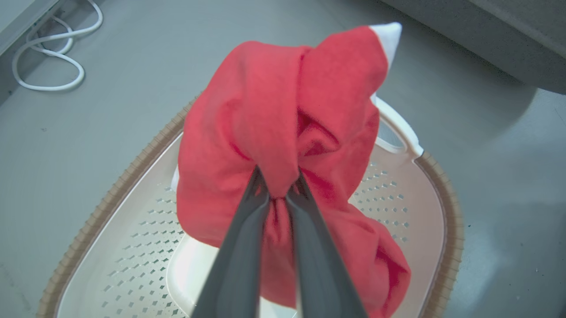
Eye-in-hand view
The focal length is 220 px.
The basket at pixel (451, 230) has a depth from the camera of 0.151 metres.
The depth of the spot at pixel (506, 239) is 0.288 metres.
The spot at pixel (465, 73) lies at roughly 0.350 metres from the camera.
The photo places the spot at pixel (462, 153) at a depth of 0.318 metres.
